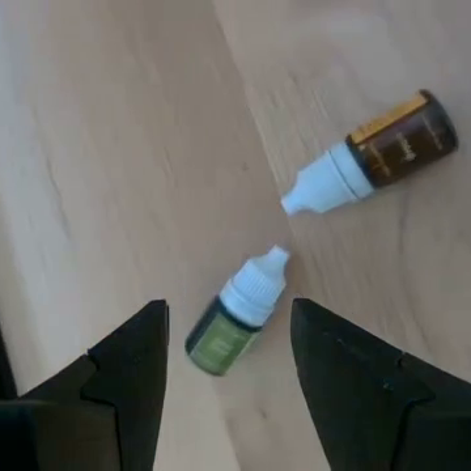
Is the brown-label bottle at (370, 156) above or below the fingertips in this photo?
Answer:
above
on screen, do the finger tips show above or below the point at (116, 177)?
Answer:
below
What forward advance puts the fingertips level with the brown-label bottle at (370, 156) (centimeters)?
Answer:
1.8 cm
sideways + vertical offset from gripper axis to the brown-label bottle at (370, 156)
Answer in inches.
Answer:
right 1.5 in, up 1.5 in
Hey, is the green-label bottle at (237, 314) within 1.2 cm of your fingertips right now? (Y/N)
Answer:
N
